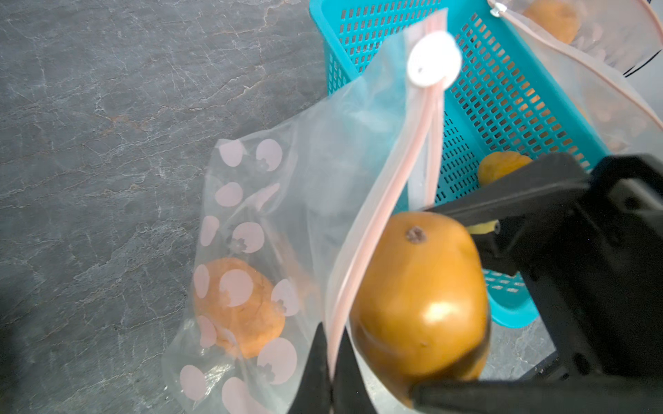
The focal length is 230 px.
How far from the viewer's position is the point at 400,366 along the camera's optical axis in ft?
0.264

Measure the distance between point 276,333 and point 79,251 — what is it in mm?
199

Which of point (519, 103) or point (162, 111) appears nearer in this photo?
point (162, 111)

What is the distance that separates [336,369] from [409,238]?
0.046m

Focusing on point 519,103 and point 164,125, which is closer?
point 164,125

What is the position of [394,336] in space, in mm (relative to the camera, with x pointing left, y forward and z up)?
(-22, 78, -40)

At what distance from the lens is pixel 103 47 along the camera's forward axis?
282mm

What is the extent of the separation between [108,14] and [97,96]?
11.9cm

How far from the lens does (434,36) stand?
0.237ft

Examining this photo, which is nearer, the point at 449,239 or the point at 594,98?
the point at 449,239

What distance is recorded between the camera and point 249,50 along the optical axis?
0.329 metres

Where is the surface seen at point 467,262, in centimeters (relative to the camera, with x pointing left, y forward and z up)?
(-4.7, 7.9, -1.7)

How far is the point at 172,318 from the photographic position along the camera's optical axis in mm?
218

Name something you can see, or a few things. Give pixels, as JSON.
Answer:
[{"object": "open zipper bag", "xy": [315, 171]}]

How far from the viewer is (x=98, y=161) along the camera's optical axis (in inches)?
9.58

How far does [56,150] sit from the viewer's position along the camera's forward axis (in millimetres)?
238

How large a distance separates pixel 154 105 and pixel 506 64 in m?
0.448

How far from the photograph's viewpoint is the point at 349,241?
79mm
